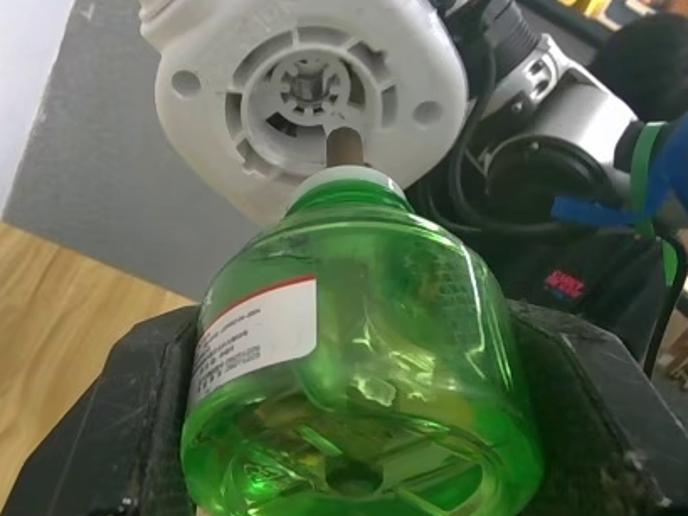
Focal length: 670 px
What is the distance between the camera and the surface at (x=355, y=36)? 0.120 m
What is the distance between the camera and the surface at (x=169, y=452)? 0.067 m
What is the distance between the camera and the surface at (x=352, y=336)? 0.069 m
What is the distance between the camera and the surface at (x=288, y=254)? 0.079 m
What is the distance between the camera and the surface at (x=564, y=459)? 0.072 m
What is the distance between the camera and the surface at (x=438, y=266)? 0.079 m
